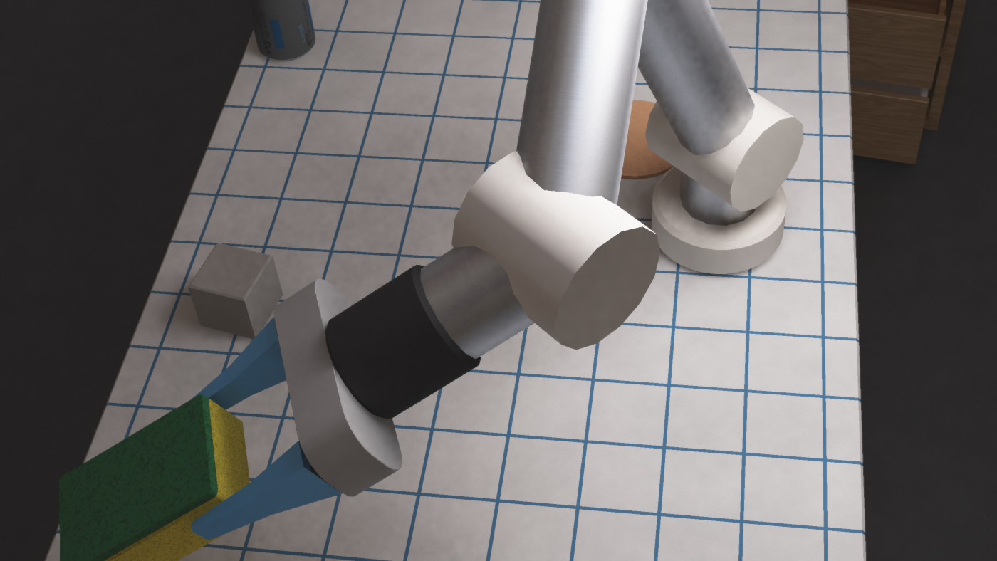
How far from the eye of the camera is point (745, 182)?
1.03 meters

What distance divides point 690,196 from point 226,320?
359 mm

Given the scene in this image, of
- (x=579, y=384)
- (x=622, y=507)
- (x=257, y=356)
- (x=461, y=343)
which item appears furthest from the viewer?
(x=579, y=384)

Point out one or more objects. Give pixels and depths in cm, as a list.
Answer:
- block [236, 290]: 106.1 cm

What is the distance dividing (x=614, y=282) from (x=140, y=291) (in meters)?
1.48

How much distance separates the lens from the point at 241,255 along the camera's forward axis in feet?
3.56

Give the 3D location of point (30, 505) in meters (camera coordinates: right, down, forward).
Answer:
(-0.611, 0.294, 1.889)

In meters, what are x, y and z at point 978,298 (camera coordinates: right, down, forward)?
(0.672, 0.025, 2.027)

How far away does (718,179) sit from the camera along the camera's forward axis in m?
1.03

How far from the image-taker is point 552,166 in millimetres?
775

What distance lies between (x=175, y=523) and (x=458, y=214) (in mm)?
240

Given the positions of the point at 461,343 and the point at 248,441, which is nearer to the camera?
the point at 461,343

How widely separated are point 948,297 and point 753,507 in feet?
3.83

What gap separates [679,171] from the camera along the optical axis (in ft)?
3.72

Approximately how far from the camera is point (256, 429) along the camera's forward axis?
40.70 inches

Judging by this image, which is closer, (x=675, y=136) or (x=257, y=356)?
(x=257, y=356)

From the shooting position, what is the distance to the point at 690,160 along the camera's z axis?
3.428 ft

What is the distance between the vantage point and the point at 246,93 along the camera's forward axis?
128.1 cm
